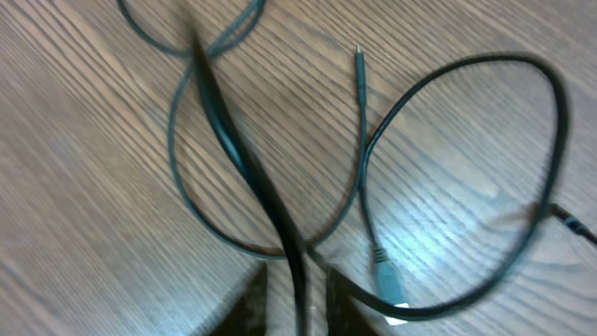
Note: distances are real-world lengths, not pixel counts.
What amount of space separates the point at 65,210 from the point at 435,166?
27.2cm

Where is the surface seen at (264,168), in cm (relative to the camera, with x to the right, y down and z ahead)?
(-2.4, 0.1, 22.8)

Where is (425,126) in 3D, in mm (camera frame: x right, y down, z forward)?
(89, -29, 221)

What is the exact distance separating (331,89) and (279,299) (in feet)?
0.50

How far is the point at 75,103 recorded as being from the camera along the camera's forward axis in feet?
0.80

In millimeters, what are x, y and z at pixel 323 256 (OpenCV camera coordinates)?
(17, 61, 220)

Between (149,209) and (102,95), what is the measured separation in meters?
0.10

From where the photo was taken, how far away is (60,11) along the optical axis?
0.25 m

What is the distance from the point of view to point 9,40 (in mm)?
251

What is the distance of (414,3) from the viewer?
0.23 m

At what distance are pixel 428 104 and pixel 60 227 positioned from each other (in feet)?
0.93

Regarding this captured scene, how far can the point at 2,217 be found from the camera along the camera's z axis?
24.1cm

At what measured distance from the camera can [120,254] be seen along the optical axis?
9.14 inches

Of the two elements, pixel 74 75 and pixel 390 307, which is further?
pixel 74 75

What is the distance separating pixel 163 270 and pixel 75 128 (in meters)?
0.13

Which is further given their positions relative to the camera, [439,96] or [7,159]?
[7,159]

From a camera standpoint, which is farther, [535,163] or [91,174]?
[91,174]

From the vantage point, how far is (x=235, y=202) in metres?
0.23

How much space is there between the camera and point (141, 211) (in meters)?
0.23

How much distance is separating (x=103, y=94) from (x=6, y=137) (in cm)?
8.4

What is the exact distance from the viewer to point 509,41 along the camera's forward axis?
0.724 feet
